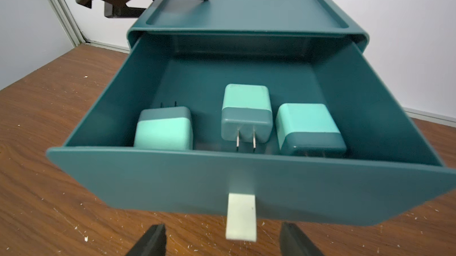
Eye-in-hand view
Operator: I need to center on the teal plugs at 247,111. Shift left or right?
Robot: Right.
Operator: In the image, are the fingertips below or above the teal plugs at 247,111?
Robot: Below.
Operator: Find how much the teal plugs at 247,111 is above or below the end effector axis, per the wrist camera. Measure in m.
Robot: 0.029 meters up.
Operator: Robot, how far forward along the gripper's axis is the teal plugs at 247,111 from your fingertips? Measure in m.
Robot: 0.081 meters.
